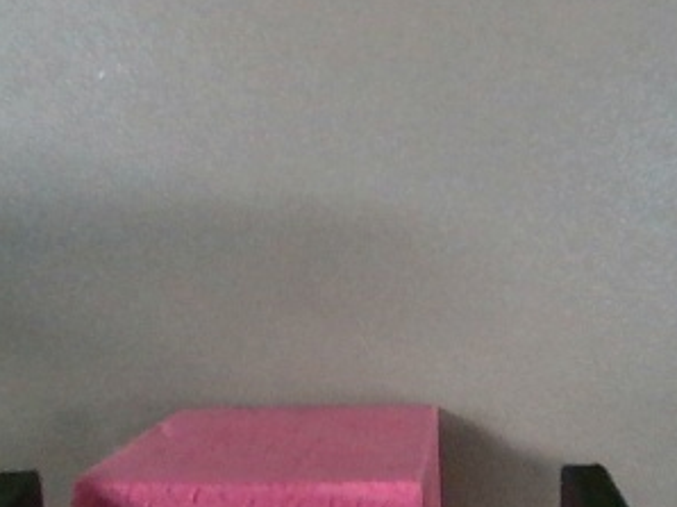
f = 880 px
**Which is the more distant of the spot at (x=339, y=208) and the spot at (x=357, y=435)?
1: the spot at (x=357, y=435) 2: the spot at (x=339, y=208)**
2

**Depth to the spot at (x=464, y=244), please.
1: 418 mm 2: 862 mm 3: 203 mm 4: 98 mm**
3

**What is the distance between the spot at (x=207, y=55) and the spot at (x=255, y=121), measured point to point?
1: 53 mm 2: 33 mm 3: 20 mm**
3

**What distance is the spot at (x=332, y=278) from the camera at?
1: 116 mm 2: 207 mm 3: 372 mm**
2

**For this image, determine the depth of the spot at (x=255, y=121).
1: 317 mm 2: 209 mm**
2

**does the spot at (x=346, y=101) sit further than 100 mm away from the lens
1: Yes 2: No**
1

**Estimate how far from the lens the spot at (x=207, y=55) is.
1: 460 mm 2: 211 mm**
2

